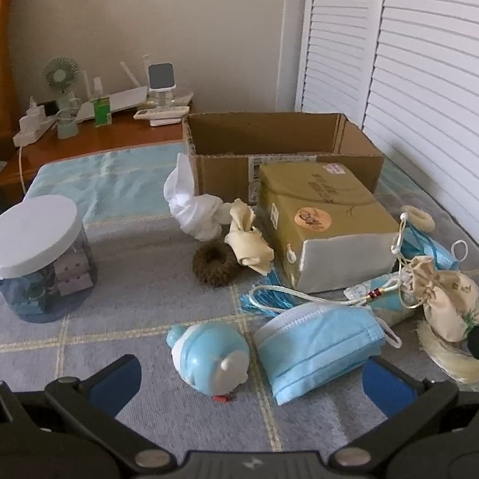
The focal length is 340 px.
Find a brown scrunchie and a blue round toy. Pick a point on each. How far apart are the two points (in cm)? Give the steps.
Brown scrunchie: pixel (216, 266), depth ≈ 30.0 cm
Blue round toy: pixel (209, 353), depth ≈ 19.0 cm
Offset across the image ≈ 5.3 cm
Depth offset = 30.0 − 19.0 = 11.0 cm
Distance = √(offset across the image² + depth offset²) = √(5.3² + 11.0²) = 12.2 cm
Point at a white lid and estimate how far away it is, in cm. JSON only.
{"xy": [34, 231], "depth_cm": 22.8}
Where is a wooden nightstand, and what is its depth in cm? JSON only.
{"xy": [125, 132], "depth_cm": 69.3}
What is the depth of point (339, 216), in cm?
26.5
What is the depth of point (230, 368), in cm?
19.2
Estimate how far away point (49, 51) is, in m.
0.691
